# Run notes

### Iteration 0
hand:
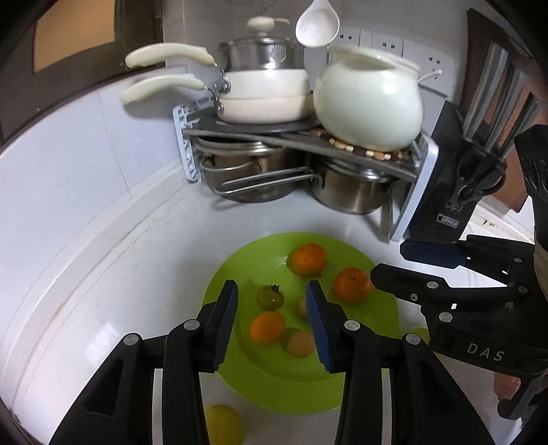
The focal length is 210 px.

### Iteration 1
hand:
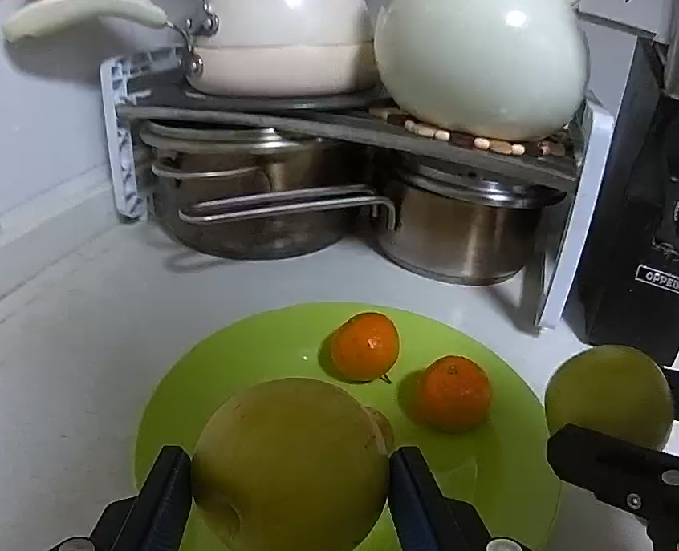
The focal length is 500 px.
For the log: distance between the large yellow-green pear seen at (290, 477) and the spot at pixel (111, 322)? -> 11.0 in
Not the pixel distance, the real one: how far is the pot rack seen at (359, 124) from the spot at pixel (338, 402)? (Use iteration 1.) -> 10.1 in
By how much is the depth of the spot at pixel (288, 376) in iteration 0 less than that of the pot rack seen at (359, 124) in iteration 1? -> 6.4 in
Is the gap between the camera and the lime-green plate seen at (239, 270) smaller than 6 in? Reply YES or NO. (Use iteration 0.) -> NO
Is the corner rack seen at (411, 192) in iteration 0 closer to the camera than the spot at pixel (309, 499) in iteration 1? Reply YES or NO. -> NO
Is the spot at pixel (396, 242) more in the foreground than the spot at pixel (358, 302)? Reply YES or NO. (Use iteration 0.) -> NO
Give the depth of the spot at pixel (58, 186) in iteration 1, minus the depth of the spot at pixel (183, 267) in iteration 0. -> 5.0 in
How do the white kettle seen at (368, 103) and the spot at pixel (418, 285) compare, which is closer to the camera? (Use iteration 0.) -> The spot at pixel (418, 285)
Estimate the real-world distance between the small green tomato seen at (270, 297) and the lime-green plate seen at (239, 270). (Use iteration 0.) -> 2.2 in
